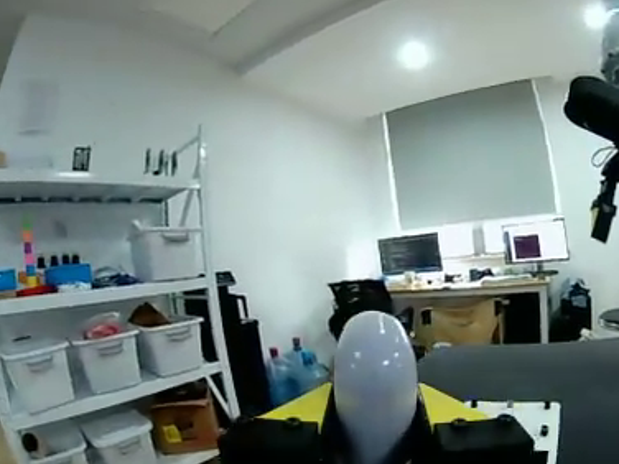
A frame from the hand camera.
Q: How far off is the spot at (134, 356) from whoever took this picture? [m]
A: approximately 1.247 m
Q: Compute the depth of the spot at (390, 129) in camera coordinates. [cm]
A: approximately 342.3 cm
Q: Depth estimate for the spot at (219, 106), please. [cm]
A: approximately 231.4 cm
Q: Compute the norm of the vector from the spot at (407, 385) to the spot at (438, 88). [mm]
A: approximately 3270 mm
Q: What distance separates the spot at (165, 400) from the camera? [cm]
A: approximately 140.8 cm
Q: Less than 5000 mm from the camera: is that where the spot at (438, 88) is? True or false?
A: true
